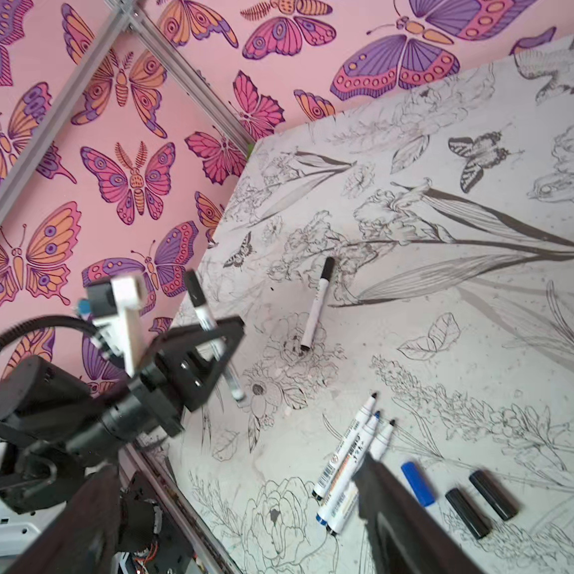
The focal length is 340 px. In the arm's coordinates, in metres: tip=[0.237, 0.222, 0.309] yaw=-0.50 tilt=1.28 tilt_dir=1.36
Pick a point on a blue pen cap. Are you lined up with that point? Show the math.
Blue pen cap: at (412, 472)
Going straight down, the gripper lands at: (496, 551)
Offset right in the image ≈ -0.042 m
Offset up in the image ≈ 0.058 m
Image right, in the arm's axes = (cos(yaw), sin(yaw)) = (cos(-0.50), sin(-0.50)) = (0.878, -0.479)
Image up, in the arm's axes = (-sin(yaw), cos(yaw)) = (0.479, 0.878)
Move = offset right × image right + offset up × image up = -0.042 × (0.878, -0.479) + 0.058 × (0.479, 0.878) = (-0.009, 0.071) m
New position = tip + move = (0.237, 0.222) + (-0.009, 0.071) = (0.228, 0.293) m
Distance to move = √((-0.009)² + 0.071²) = 0.072 m
Lined up (within 0.02 m)? 0.072 ≥ 0.02, so no
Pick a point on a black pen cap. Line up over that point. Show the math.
Black pen cap: at (481, 480)
Going straight down, the gripper lands at: (496, 551)
Offset right in the image ≈ 0.011 m, after correcting for the viewing angle (in raw pixels, the point is left of the landing spot)
Offset up in the image ≈ 0.042 m
Image right, in the arm's axes = (cos(yaw), sin(yaw)) = (cos(-0.50), sin(-0.50)) = (0.878, -0.479)
Image up, in the arm's axes = (-sin(yaw), cos(yaw)) = (0.479, 0.878)
Move = offset right × image right + offset up × image up = 0.011 × (0.878, -0.479) + 0.042 × (0.479, 0.878) = (0.030, 0.032) m
New position = tip + move = (0.237, 0.222) + (0.030, 0.032) = (0.267, 0.254) m
Distance to move = √(0.030² + 0.032²) = 0.044 m
Lined up before moving (within 0.02 m)? 0.044 ≥ 0.02, so no
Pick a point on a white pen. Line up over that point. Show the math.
White pen: at (328, 263)
Going straight down, the gripper lands at: (496, 551)
Offset right in the image ≈ -0.071 m
Offset up in the image ≈ 0.327 m
Image right, in the arm's axes = (cos(yaw), sin(yaw)) = (cos(-0.50), sin(-0.50)) = (0.878, -0.479)
Image up, in the arm's axes = (-sin(yaw), cos(yaw)) = (0.479, 0.878)
Move = offset right × image right + offset up × image up = -0.071 × (0.878, -0.479) + 0.327 × (0.479, 0.878) = (0.094, 0.321) m
New position = tip + move = (0.237, 0.222) + (0.094, 0.321) = (0.331, 0.543) m
Distance to move = √(0.094² + 0.321²) = 0.334 m
Lined up before moving (within 0.02 m)? 0.334 ≥ 0.02, so no
